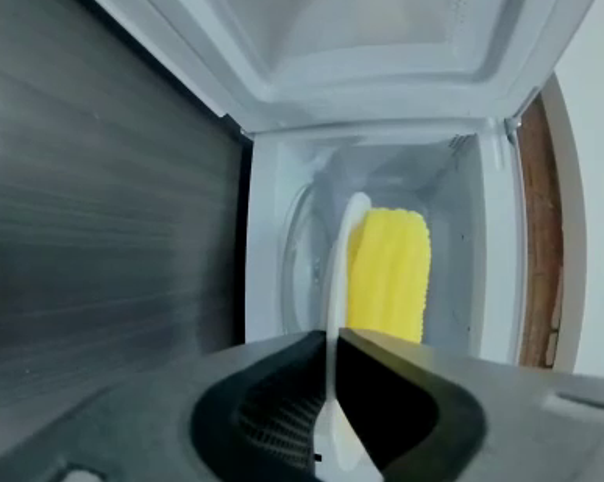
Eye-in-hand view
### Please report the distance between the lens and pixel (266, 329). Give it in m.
0.211 m.

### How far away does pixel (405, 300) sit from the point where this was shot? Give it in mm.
134 mm.

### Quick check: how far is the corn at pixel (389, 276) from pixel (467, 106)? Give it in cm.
13.8 cm.

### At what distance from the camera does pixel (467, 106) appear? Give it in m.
0.130 m.

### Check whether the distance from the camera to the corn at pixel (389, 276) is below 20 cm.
Yes.

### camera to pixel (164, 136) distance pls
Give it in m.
0.143 m.

